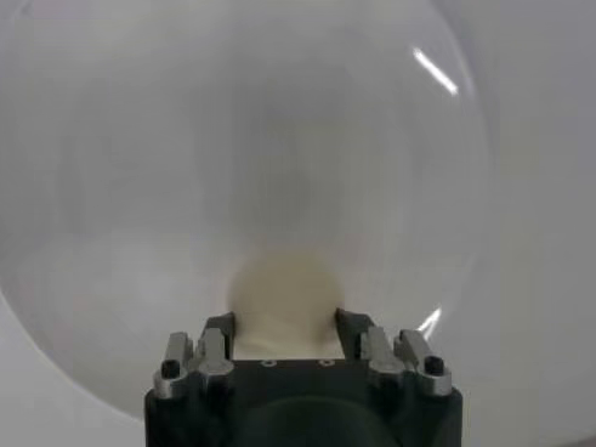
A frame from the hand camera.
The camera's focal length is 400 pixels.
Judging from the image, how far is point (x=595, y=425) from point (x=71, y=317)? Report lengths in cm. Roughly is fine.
about 46 centimetres
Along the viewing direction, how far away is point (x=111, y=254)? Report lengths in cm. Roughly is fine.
about 23 centimetres
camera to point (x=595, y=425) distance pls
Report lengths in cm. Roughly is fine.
about 39 centimetres
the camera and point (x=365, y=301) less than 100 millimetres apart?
no
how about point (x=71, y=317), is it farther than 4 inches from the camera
yes
